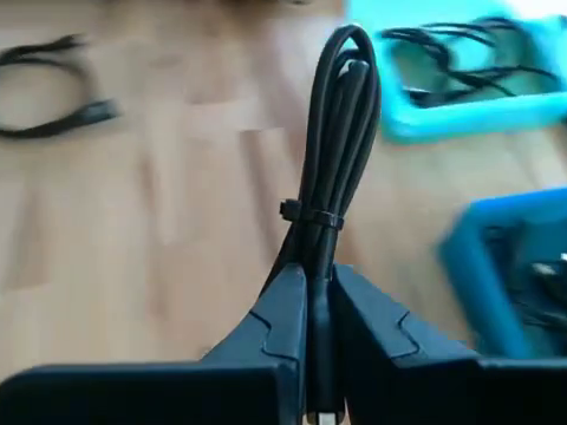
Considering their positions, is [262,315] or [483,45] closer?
[262,315]

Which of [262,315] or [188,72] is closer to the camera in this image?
[262,315]

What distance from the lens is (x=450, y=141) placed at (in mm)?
442

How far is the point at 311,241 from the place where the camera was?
0.342ft

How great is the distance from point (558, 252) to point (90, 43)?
55.7cm

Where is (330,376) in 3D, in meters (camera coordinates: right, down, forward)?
(0.010, 0.034, 0.080)

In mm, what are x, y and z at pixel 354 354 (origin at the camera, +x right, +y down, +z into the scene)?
(14, 28, 75)

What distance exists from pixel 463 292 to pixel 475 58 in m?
0.32

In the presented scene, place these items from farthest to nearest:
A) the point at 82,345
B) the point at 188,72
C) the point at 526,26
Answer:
the point at 526,26
the point at 188,72
the point at 82,345

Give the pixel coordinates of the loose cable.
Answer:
[30,82]

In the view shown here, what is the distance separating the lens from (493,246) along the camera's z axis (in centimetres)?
38.4

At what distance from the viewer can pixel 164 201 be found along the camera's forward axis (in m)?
0.36

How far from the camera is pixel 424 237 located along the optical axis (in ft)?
1.25

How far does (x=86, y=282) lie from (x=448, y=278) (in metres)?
0.33

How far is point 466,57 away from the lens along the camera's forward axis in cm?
48.4

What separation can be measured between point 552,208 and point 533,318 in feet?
0.36

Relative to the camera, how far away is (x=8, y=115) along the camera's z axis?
375mm

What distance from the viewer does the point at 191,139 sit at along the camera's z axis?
392mm
